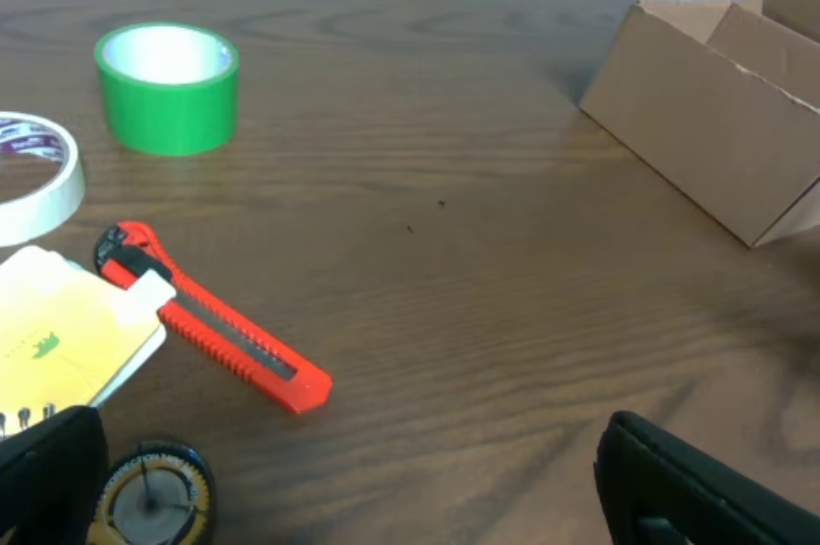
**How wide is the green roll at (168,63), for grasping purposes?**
Just about 8.5 cm.

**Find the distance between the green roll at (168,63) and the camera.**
Somewhere near 38.4 cm.

